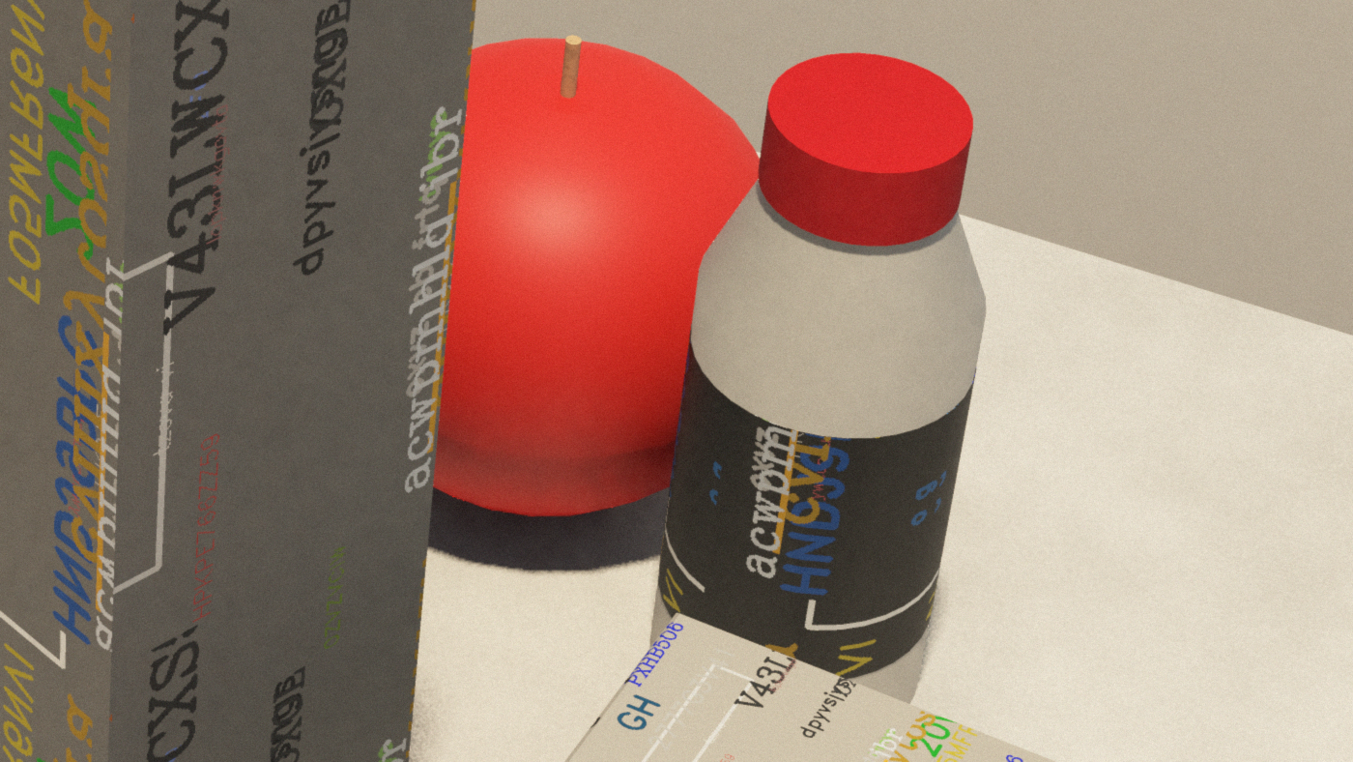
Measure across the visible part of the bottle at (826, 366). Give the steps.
Actual span ≈ 4.3 cm
Endpoints: (689, 342), (971, 393)
Span in the image = √((971 − 689)² + (393 − 342)²) = 287 px
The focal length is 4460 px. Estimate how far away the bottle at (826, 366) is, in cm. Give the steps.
Depth = focal length × actual span / span in the image = 4460 × 4.3 / 287 = 66.8 cm
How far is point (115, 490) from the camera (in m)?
0.554
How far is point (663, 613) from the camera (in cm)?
69.7
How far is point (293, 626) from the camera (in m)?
0.598
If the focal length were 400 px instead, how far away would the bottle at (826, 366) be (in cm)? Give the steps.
Depth = focal length × actual span / span in the image = 400 × 4.3 / 287 = 6.0 cm
